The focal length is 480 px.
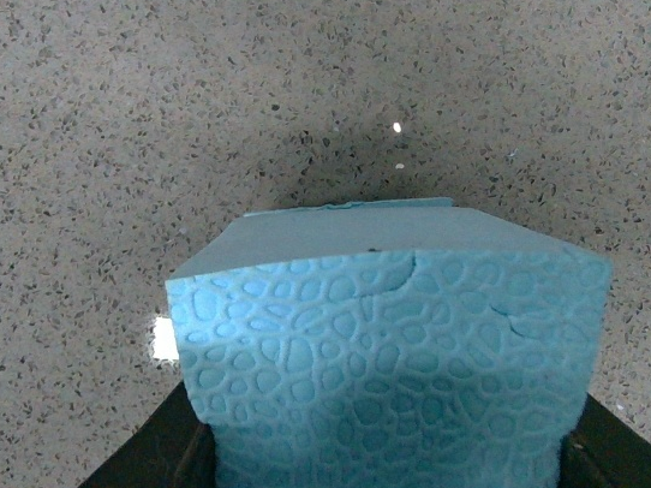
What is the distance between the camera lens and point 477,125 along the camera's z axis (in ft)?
0.641

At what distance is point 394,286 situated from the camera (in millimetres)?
65

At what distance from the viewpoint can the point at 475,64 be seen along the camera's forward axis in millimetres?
195

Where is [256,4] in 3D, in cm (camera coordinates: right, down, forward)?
(-2.7, -9.5, 18.9)

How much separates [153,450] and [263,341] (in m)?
0.020

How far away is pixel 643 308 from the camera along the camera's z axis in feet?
0.660

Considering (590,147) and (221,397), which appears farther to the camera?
(590,147)

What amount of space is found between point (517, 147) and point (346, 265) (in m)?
0.158

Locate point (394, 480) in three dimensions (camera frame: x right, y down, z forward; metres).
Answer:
(0.010, 0.034, 0.068)

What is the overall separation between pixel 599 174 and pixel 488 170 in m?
0.048

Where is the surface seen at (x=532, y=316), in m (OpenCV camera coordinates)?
(0.029, 0.010, 0.066)

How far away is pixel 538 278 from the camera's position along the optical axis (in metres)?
0.066

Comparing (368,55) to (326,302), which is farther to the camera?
(368,55)

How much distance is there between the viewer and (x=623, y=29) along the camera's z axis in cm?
19.8

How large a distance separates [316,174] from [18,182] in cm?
11.7

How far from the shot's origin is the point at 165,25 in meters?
0.188

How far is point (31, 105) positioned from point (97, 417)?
127mm

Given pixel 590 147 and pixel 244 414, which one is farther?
pixel 590 147

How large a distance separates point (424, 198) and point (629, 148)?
90mm

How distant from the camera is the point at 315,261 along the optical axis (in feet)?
0.214

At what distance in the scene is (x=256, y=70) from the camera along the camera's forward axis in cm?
19.0
